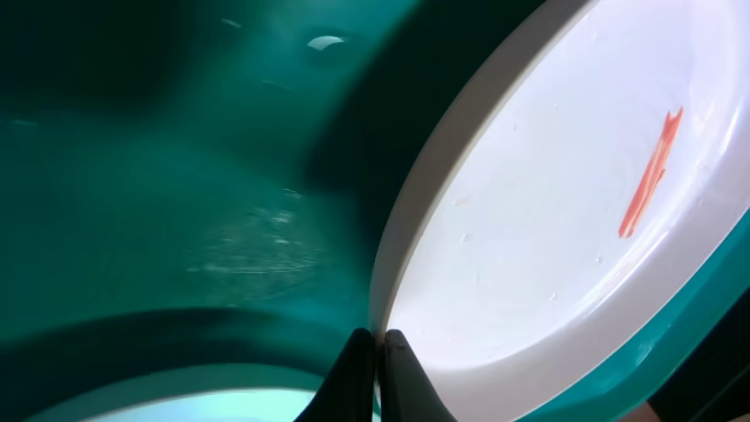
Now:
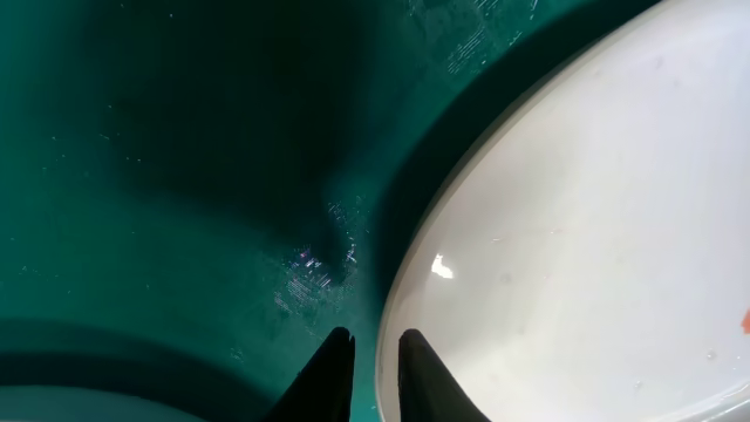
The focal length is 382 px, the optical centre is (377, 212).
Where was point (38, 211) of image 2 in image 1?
[273, 222]
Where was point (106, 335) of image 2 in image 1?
[279, 318]
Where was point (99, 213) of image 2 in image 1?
[315, 223]
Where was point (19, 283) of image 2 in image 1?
[233, 279]
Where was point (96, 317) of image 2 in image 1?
[279, 303]
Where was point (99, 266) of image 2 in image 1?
[298, 263]
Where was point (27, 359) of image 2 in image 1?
[211, 342]
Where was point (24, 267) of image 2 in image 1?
[242, 267]
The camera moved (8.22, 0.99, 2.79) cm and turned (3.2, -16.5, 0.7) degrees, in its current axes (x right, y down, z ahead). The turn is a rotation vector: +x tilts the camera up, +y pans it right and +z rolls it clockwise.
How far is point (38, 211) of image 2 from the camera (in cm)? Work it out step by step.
In image 1: (273, 222)
Lens distortion: small
Corrected for the turn = (273, 222) rotated by (-3.2, 16.5, -0.7) degrees = (386, 243)
Shift in x = 386 − 38 = 348 px
Pixels from centre = 386 − 377 = 9 px
Depth = (focal length × move right − pixels from centre × move ahead) / shift = (382 × 8.22 − 9 × 2.79) / 348 = (3140.04 − 25.11) / 348 = 3114.93 / 348 = 9.0 cm
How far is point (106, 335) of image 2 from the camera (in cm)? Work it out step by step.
In image 1: (279, 318)
Lens distortion: small
Corrected for the turn = (279, 318) rotated by (-3.2, 16.5, -0.7) degrees = (392, 338)
Shift in x = 392 − 106 = 286 px
Pixels from centre = 392 − 377 = 15 px
Depth = (focal length × move right − pixels from centre × move ahead) / shift = (382 × 8.22 − 15 × 2.79) / 286 = (3140.04 − 41.85) / 286 = 3098.19 / 286 = 10.8 cm
